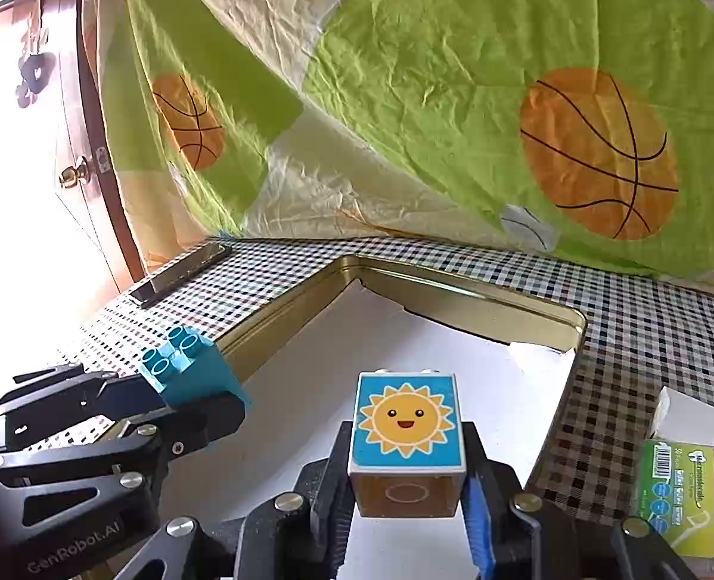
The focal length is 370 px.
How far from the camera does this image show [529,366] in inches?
8.68

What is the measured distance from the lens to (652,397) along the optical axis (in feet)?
0.59

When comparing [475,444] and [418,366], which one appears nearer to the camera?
[475,444]

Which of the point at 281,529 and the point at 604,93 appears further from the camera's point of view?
the point at 604,93

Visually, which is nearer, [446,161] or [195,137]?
[446,161]

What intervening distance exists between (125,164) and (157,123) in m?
0.12

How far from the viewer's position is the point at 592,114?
0.789ft

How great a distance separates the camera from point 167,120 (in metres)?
0.46

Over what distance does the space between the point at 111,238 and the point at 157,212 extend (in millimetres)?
179

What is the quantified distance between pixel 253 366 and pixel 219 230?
0.36 metres

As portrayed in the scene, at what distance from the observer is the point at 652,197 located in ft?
0.79

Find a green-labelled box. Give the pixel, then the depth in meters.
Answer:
(681, 500), 0.092 meters

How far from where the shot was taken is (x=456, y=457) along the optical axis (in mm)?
86

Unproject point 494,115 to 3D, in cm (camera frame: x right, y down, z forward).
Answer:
(11.7, -16.1, 28.8)

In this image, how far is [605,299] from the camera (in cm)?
28.2

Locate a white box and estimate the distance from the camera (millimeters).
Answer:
(705, 428), 123 millimeters

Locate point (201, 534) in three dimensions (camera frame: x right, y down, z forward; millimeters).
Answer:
(-38, 53, 64)

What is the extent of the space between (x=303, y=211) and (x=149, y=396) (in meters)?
0.36

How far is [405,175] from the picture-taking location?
1.256 ft

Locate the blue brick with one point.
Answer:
(186, 369)
